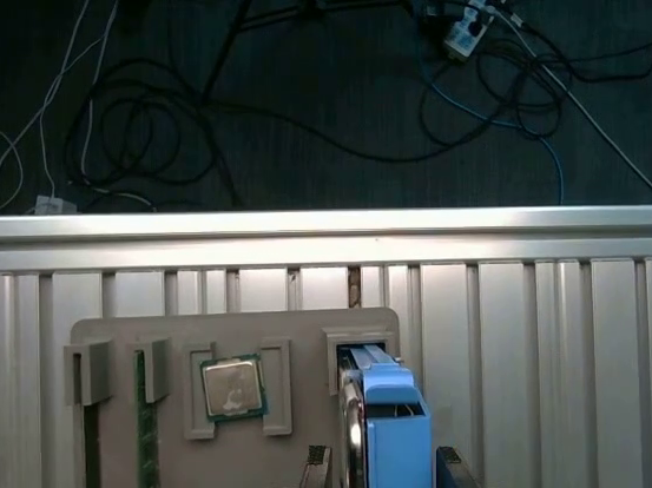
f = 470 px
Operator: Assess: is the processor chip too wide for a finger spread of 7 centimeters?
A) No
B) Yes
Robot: A
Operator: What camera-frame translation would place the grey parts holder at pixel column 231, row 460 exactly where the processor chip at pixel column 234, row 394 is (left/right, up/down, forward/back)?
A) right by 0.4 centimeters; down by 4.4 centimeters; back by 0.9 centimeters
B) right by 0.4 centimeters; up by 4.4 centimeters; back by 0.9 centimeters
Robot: B
